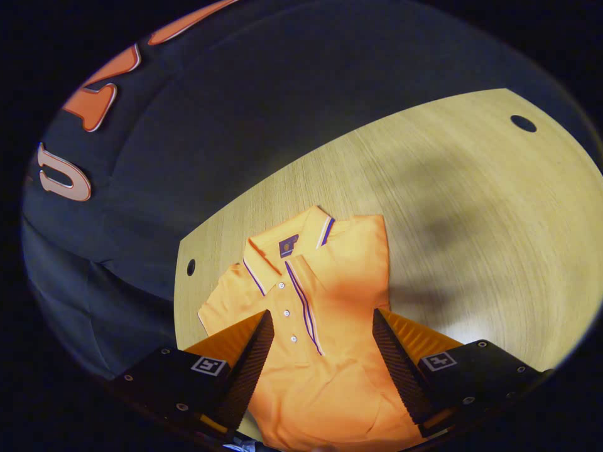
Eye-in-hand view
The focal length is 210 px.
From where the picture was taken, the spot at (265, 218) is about 35.8 cm away.
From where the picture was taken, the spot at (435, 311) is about 14.5 cm away.
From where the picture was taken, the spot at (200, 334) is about 34.3 cm away.
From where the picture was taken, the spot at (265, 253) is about 32.0 cm away.
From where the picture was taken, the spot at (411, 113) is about 25.5 cm away.
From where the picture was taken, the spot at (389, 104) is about 25.6 cm away.
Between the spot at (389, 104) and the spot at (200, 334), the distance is 63.0 cm.
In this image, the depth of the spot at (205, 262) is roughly 44.4 cm.
